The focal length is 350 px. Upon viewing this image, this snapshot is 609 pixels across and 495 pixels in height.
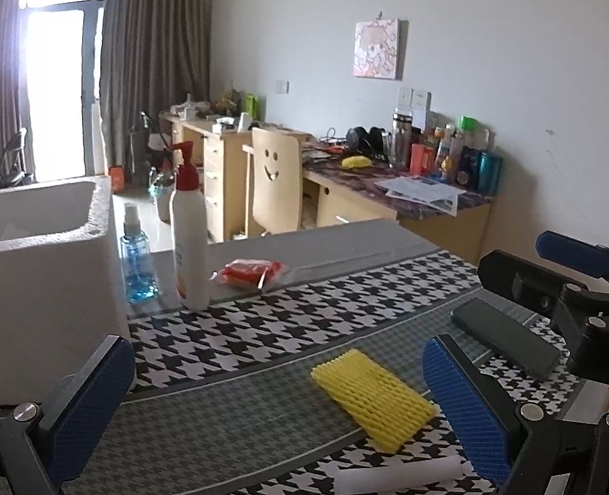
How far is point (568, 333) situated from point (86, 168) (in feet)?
13.19

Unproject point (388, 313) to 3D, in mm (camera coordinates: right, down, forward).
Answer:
(110, 86, 441)

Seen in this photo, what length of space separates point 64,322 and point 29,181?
128.43 inches

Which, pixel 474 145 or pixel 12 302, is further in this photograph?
pixel 474 145

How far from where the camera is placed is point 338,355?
36.1 centimetres

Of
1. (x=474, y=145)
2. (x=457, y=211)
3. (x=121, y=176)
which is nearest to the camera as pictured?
(x=457, y=211)

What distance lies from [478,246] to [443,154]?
14.66 inches

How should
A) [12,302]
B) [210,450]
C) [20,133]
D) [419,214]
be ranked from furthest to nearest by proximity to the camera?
[20,133] > [419,214] > [210,450] > [12,302]

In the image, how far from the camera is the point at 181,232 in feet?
1.19

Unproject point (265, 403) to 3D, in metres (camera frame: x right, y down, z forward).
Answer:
(-0.033, 0.141, 0.292)

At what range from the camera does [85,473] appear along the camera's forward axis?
187 mm

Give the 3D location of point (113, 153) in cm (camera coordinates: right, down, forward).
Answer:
(-195.0, -96.6, 309.9)

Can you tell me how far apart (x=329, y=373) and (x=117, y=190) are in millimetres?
3232

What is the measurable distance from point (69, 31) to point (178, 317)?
3.82 meters

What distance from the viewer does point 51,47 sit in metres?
2.42

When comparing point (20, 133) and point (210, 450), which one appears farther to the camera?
point (20, 133)

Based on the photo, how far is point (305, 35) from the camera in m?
1.88

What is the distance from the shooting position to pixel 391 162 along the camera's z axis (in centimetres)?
131.5

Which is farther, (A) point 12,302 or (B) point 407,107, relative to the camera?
(B) point 407,107

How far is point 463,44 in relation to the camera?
3.573ft

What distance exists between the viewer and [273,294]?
45.5 centimetres

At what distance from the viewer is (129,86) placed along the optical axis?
9.691ft

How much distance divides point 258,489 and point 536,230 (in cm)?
119.9
